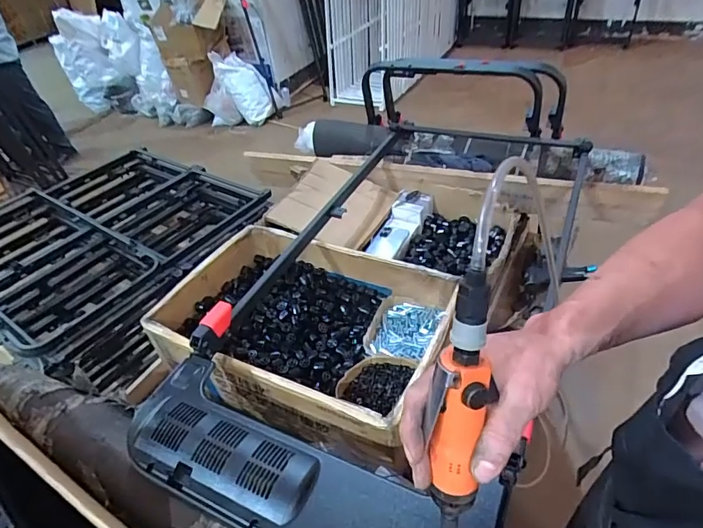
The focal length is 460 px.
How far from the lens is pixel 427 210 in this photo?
3.959 ft

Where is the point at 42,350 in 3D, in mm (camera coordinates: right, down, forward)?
(-974, 273, 1448)

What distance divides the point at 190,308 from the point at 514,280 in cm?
77.1

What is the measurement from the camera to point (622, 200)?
1.030 meters

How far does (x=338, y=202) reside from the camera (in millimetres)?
1044

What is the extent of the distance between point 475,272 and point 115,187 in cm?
267.5

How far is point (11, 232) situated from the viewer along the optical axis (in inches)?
86.39

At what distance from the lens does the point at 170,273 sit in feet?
5.596

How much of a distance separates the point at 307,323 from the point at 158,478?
1.412 ft

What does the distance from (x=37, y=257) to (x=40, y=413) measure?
159.9cm

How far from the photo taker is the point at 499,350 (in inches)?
14.58

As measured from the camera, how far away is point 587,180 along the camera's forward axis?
3.510 feet

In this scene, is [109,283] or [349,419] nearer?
[349,419]

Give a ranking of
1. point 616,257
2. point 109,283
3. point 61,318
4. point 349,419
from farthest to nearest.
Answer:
1. point 109,283
2. point 61,318
3. point 349,419
4. point 616,257

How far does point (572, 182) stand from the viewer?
3.510 ft

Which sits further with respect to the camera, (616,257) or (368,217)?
(368,217)

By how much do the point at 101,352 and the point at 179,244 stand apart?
34.52 inches

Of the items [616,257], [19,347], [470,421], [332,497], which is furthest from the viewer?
[19,347]

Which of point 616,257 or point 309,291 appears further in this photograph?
point 309,291

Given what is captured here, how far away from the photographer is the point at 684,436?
12.97 inches

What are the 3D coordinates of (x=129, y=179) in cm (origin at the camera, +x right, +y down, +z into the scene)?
(-125.0, -47.6, 258.8)

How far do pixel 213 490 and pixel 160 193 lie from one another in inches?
86.08

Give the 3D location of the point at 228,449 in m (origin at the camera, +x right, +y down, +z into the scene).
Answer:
(-0.153, 0.231, 0.572)
